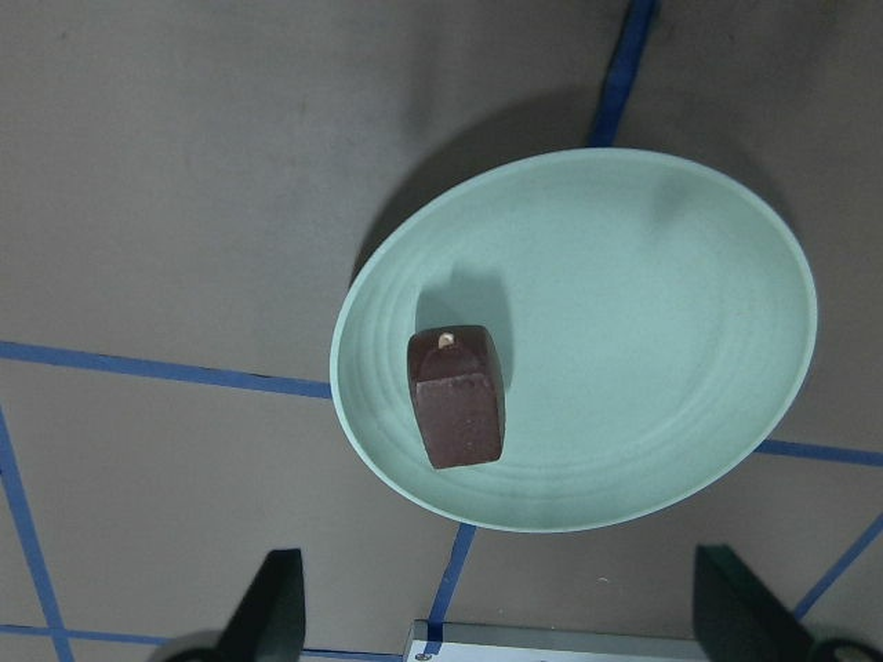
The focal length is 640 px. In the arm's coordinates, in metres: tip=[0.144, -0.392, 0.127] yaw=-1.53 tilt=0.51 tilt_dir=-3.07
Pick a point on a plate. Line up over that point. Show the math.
Plate: pixel (642, 293)
Where the gripper would land: (472, 331)
Gap right in the picture ≈ 0.072 m
Gap up in the picture ≈ -0.001 m
Picture right, in the arm's axes = (cos(yaw), sin(yaw)) = (cos(-1.53), sin(-1.53)) = (0.041, -0.999)
Picture up, in the arm's axes = (-sin(yaw), cos(yaw)) = (0.999, 0.041)
Move = gap right · picture right + gap up · picture up = 0.072 · (0.041, -0.999) + (-0.001) · (0.999, 0.041) = (0.002, -0.072) m
Target = tip + move = (0.144, -0.392) + (0.002, -0.072) = (0.146, -0.464) m
Distance to move = √(0.002² + (-0.072)²) = 0.072 m
Lined up before moving (within 0.02 m)? 0.072 ≥ 0.02, so no
